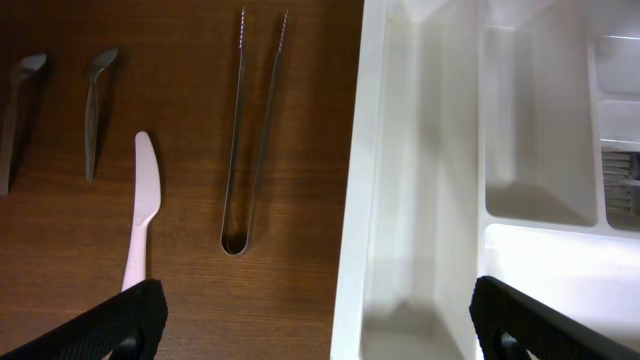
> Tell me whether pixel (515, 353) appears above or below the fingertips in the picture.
Below.
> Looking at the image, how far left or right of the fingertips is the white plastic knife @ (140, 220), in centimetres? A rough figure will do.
15 cm left.
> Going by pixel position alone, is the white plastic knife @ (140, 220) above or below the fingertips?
Above.
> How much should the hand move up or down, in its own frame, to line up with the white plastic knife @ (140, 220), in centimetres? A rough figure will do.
8 cm down.
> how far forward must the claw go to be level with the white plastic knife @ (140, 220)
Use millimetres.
155 mm.
